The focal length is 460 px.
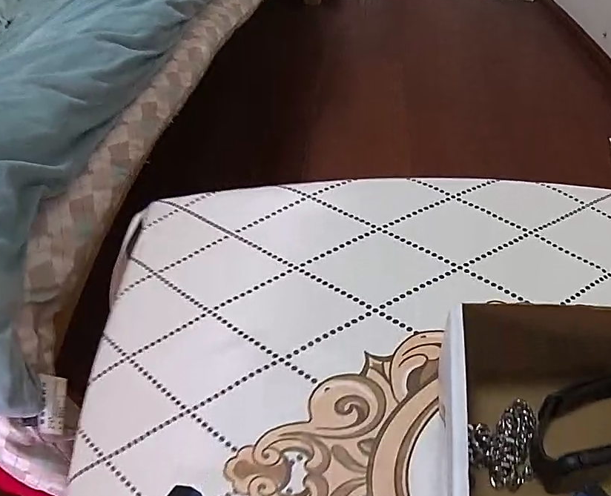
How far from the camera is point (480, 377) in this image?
222mm

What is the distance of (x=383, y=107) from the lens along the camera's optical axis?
49.14 inches

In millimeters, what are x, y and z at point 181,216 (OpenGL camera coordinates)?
(-101, 29, -363)

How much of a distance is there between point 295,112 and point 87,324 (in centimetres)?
97.0

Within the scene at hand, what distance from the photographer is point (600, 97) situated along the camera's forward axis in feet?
4.025

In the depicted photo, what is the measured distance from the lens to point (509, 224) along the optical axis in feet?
0.987

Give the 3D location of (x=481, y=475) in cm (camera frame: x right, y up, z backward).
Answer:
(8.6, -11.1, -19.2)

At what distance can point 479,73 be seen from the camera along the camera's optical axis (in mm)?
1352

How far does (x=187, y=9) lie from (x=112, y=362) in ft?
1.961

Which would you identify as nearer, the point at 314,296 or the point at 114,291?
the point at 314,296

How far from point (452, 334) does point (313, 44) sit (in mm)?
1672

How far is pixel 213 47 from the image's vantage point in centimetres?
73.6

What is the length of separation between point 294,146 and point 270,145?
68mm

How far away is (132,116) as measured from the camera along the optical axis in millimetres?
527

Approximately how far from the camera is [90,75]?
43.8 centimetres

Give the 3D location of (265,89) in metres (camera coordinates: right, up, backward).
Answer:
(-0.143, 0.519, -1.418)

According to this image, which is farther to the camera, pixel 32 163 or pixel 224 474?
pixel 32 163

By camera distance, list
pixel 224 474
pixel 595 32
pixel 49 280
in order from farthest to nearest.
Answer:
pixel 595 32, pixel 49 280, pixel 224 474

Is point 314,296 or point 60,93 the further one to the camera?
point 60,93

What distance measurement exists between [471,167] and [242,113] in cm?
68.7

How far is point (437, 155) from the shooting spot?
1.074 meters

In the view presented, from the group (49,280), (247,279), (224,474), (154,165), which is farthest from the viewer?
(154,165)

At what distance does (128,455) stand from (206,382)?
6.6 cm
